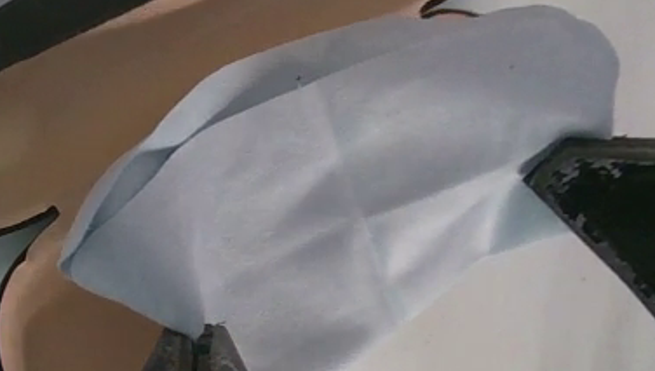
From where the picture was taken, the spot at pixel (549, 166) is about 0.169 m away.
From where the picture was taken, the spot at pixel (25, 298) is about 0.143 m away.
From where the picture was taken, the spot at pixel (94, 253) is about 0.125 m away.
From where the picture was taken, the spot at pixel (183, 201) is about 0.136 m away.
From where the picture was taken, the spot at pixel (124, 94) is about 0.153 m away.
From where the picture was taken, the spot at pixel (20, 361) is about 0.142 m away.
